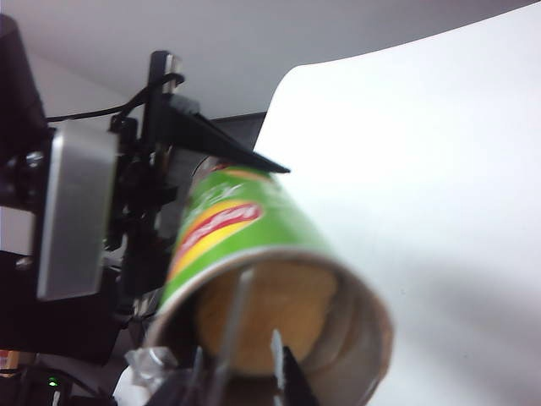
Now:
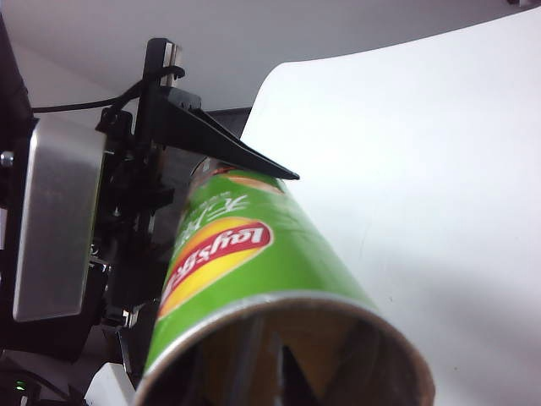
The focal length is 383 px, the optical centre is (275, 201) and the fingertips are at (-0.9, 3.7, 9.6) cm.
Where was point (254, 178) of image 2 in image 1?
[249, 171]
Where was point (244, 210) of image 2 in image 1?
[239, 195]
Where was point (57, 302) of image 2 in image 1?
[77, 282]
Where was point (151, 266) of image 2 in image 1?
[158, 257]
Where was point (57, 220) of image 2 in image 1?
[78, 209]
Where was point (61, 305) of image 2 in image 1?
[80, 285]
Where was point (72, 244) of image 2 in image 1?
[89, 231]
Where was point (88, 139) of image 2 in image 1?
[102, 139]
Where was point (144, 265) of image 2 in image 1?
[151, 256]
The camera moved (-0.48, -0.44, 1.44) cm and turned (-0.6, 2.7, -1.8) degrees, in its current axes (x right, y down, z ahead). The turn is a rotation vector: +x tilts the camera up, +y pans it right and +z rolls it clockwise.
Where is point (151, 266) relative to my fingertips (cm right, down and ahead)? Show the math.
Same point in image 1: (158, 257)
Lens distortion: too large to triangulate
Estimated depth ≈ 22.3 cm
Right of the camera = (x - centre x) * depth / focal length = (151 - 275) * 22.3 / 383 = -7.2 cm
Down from the camera = (y - centre y) * depth / focal length = (266 - 201) * 22.3 / 383 = 3.8 cm
Offset = (right, down, depth) - fingertips = (-7.2, 3.8, 22.3) - (-0.9, 3.7, 9.6) = (-6.3, 0.1, 12.7) cm
Would the fingertips close on that exact spot? no
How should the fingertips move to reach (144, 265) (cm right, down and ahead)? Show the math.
Same point in image 1: (151, 256)
Lens distortion: too large to triangulate
Estimated depth ≈ 22.3 cm
Right of the camera = (x - centre x) * depth / focal length = (144 - 275) * 22.3 / 383 = -7.6 cm
Down from the camera = (y - centre y) * depth / focal length = (265 - 201) * 22.3 / 383 = 3.7 cm
Offset = (right, down, depth) - fingertips = (-7.6, 3.7, 22.3) - (-0.9, 3.7, 9.6) = (-6.7, 0.0, 12.7) cm
Would the fingertips close on that exact spot? no
